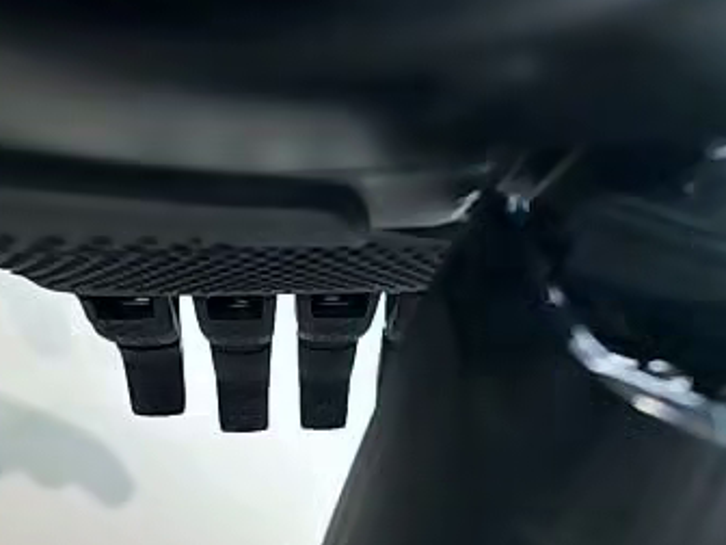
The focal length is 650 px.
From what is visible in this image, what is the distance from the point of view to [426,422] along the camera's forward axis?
2.95 inches

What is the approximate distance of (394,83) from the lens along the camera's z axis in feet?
0.187

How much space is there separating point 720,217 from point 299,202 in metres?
0.040

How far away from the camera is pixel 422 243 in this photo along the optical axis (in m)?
0.084

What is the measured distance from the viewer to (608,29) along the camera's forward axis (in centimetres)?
5.6

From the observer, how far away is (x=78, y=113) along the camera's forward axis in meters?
0.056

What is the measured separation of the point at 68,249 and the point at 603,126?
0.183ft

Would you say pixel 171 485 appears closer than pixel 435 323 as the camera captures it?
No

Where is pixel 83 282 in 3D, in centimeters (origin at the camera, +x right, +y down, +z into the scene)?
(-4.1, 0.1, 9.4)

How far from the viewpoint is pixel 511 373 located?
0.220 ft

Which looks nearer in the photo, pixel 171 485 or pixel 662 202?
pixel 662 202

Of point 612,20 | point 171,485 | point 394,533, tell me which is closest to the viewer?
point 612,20

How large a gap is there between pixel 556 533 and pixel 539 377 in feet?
0.052

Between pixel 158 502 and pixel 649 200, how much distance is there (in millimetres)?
304

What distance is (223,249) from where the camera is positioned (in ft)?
0.265

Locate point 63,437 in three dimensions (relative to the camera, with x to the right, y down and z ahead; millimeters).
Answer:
(-126, 69, 260)

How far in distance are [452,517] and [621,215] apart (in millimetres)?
36

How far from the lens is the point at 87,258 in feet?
0.265

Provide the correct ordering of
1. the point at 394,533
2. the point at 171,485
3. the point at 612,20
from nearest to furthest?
1. the point at 612,20
2. the point at 394,533
3. the point at 171,485

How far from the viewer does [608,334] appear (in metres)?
0.069

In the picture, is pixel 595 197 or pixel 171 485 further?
pixel 171 485

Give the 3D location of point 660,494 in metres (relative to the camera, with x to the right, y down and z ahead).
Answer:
(0.026, 0.020, 0.059)

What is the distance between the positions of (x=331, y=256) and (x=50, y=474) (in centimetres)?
24.1
